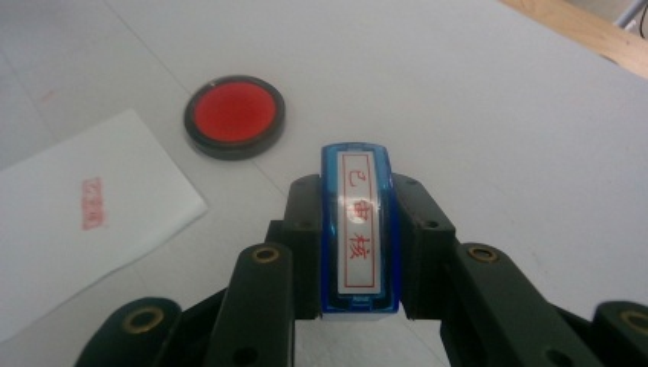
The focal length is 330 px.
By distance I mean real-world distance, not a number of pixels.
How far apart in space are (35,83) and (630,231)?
426 mm

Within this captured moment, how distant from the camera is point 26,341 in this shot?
0.534ft

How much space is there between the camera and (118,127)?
0.764 feet

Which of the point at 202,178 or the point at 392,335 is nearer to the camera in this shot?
the point at 392,335

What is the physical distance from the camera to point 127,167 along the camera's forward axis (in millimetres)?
216

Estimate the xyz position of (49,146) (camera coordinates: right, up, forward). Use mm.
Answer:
(-185, 25, 223)

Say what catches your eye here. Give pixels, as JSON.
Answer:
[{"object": "stamp", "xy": [359, 230]}]

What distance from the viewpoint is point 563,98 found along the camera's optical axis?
263mm

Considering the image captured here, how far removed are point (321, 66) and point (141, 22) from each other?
170 mm

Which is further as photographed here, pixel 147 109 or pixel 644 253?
pixel 147 109

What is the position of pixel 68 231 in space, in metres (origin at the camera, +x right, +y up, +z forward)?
(-0.149, -0.028, 0.192)

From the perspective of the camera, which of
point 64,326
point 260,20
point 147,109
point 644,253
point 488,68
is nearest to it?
point 64,326

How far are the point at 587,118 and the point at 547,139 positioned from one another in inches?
1.75

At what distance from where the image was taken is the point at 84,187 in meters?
0.208

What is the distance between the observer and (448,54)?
0.941 ft

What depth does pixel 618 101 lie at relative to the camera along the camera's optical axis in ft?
0.863

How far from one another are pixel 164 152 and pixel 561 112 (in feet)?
0.969

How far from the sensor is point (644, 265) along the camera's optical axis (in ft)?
0.634
